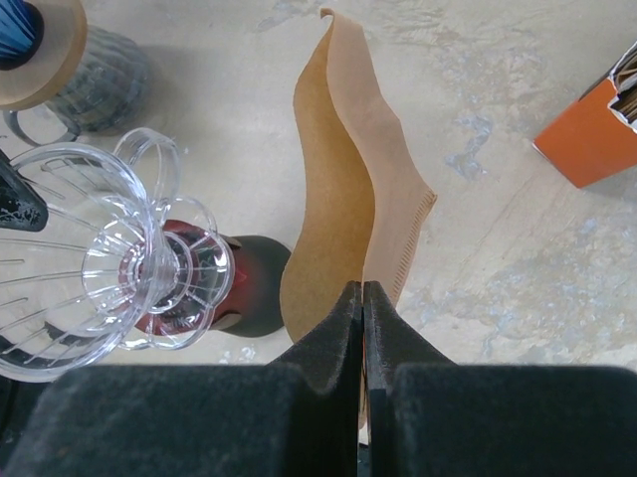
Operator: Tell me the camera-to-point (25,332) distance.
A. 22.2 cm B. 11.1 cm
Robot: A
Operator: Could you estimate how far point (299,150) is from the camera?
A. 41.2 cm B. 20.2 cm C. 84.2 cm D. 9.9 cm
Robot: A
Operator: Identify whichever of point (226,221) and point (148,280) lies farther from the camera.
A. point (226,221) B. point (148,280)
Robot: A
